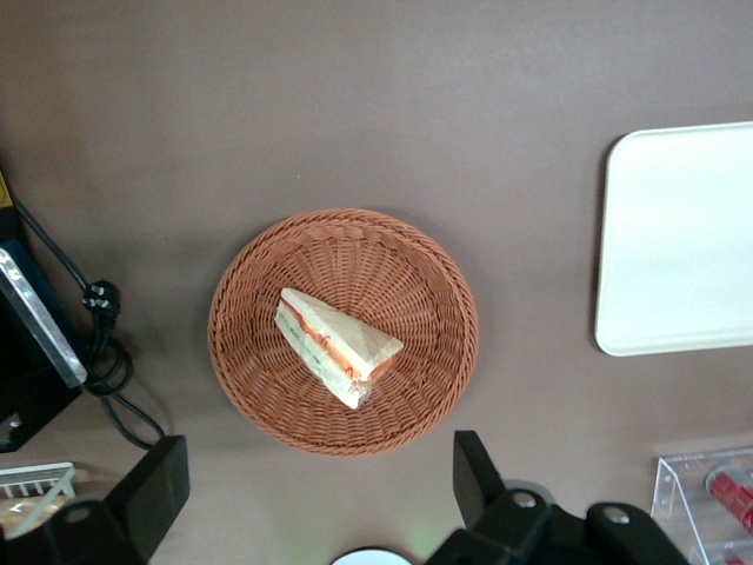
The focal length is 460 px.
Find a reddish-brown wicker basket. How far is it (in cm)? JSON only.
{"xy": [365, 261], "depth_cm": 50.8}
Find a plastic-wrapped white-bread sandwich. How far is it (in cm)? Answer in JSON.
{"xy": [346, 352], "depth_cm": 44.1}
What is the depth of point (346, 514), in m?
0.635
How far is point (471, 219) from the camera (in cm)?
51.4
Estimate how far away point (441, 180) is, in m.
0.499
